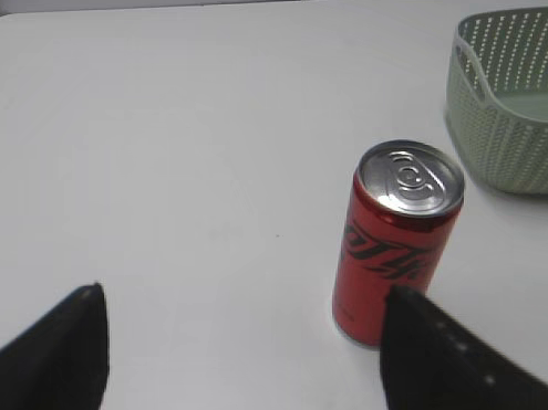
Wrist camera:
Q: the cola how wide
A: about 5.2 cm
